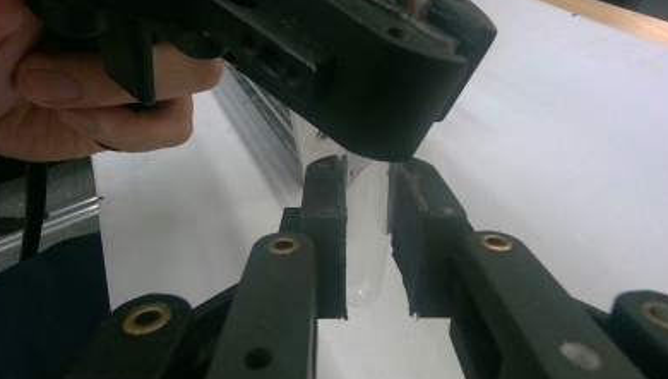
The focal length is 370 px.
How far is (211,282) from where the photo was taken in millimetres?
207

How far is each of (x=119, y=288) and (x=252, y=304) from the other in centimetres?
18.9

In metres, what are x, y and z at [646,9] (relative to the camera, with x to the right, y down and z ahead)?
(1.106, -0.637, 1.297)

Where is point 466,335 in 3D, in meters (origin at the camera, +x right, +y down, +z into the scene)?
(0.026, 0.029, 0.073)

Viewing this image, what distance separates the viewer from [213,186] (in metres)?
0.261

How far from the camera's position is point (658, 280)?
186 millimetres

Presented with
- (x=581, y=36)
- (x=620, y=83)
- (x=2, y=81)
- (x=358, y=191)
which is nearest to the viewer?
(x=358, y=191)

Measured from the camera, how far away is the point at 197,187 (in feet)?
0.857

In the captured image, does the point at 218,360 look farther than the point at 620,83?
No

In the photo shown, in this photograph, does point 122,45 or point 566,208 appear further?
point 566,208

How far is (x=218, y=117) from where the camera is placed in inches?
12.48

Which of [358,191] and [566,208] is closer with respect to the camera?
[358,191]

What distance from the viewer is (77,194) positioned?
121.6 cm

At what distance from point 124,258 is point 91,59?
0.475ft

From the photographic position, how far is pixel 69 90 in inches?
4.57

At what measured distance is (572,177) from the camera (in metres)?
0.239

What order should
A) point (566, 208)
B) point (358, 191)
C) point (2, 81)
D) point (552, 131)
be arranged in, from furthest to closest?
point (552, 131) → point (566, 208) → point (2, 81) → point (358, 191)

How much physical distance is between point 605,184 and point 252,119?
258mm

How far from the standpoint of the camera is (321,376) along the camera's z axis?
16.8cm

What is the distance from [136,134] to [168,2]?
0.078m

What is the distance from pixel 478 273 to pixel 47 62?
133 mm

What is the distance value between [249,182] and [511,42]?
0.972 ft

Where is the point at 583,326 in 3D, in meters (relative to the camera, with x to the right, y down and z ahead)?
(0.037, 0.020, 0.054)
